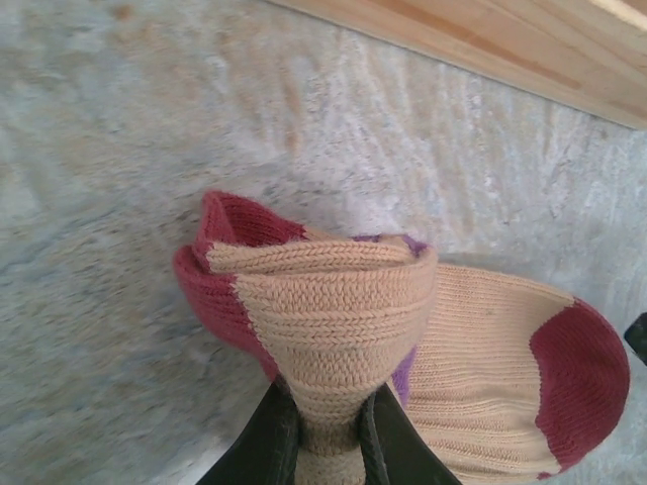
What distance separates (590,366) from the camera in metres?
0.155

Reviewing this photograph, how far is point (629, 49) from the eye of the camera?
0.141 m

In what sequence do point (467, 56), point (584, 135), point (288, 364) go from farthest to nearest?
point (584, 135) > point (467, 56) > point (288, 364)

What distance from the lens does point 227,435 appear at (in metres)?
0.113

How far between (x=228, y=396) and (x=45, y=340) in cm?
4.9

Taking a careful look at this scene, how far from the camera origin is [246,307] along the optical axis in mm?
72

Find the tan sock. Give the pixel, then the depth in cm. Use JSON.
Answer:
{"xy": [485, 354], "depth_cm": 14.8}

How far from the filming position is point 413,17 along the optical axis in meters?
0.126

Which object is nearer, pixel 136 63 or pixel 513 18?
pixel 136 63

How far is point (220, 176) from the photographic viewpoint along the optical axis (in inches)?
4.47

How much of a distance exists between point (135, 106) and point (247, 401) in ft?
0.287

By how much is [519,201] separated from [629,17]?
0.074 m

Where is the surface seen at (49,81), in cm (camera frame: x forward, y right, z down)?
(9.4, -6.6, -3.9)

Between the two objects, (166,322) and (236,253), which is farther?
(166,322)

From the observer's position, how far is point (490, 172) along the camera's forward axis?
0.551 feet

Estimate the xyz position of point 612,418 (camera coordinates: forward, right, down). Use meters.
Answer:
(0.151, 0.111, 0.067)

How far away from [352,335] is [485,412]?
3.98 inches

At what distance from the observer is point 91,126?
0.098m
